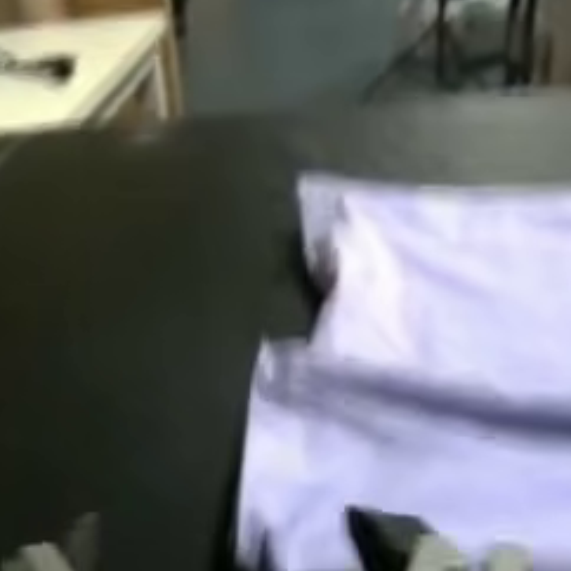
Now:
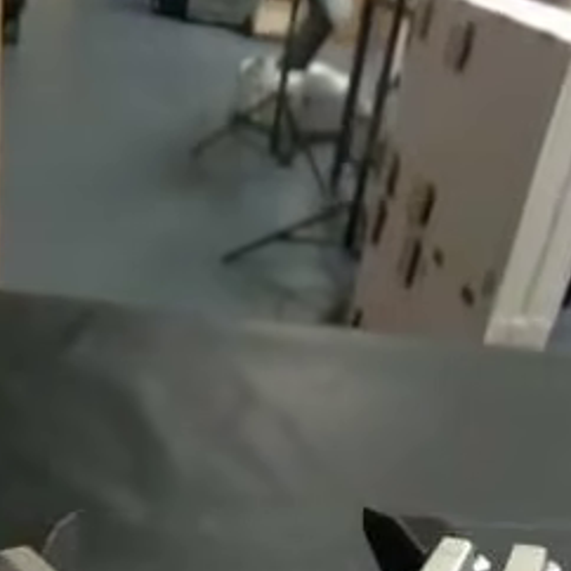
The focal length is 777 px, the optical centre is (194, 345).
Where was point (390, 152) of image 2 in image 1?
[544, 38]
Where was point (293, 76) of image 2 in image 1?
[453, 4]
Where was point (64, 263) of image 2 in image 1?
hidden
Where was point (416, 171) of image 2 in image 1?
[568, 43]
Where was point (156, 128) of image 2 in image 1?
[324, 82]
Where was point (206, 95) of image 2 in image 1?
[370, 41]
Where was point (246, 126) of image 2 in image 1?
[412, 64]
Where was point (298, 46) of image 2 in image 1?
out of view
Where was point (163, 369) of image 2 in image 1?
[307, 132]
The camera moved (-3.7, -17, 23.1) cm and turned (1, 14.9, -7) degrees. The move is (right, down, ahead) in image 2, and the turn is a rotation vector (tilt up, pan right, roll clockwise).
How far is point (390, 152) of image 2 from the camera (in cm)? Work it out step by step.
Same point in image 1: (544, 38)
Lens distortion: small
Without the rotation = (544, 38) rotated by (-1, -14.9, 7) degrees = (351, 107)
Disparity in y = 107 − 152 = -45 px
Pixels from centre = 107 − 345 = -238 px
Depth = (focal length × move down − pixels from centre × move ahead) / disparity = (777 × (-17) − (-238) × 23.1) / (-45) = (-13209 − (-5497.8)) / (-45) = -7711.2 / (-45) = 171.4 cm
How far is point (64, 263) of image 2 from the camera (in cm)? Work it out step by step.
Same point in image 1: hidden, so can't triangulate
Estimated depth ≈ 228.2 cm
